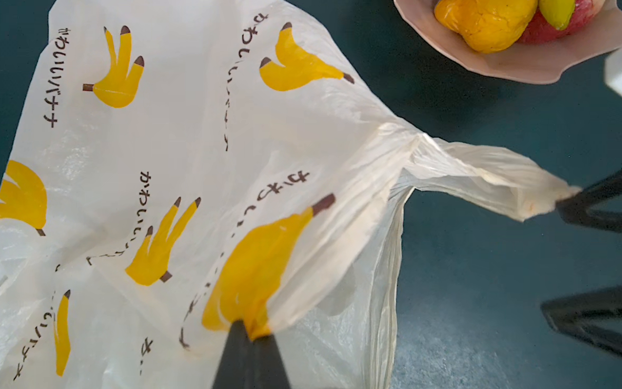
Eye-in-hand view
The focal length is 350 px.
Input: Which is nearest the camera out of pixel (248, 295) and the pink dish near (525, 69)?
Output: Pixel (248, 295) is closer to the camera.
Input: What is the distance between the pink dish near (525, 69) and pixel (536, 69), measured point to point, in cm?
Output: Looks like 1.1 centimeters.
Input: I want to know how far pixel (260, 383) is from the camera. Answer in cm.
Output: It's 7.7 centimeters away.
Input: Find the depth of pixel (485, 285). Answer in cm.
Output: About 38.4 centimeters.
